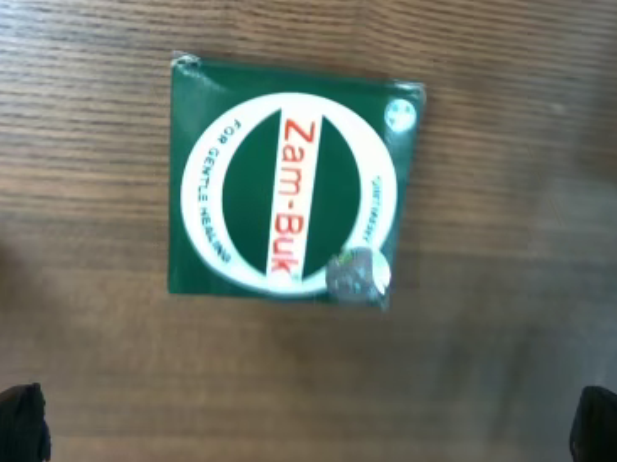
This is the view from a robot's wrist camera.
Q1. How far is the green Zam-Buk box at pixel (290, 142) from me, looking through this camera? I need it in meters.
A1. 0.14 m

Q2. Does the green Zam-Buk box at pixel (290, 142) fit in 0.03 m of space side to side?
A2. no

